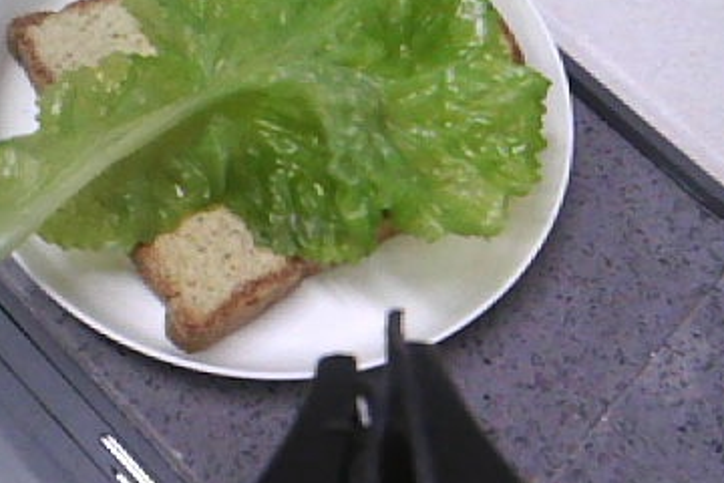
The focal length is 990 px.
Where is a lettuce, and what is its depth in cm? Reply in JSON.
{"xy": [330, 99], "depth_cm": 26.5}
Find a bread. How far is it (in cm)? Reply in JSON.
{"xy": [214, 278], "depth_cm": 26.9}
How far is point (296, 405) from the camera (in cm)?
27.6
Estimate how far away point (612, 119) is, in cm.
33.8
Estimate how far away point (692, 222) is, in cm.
32.6
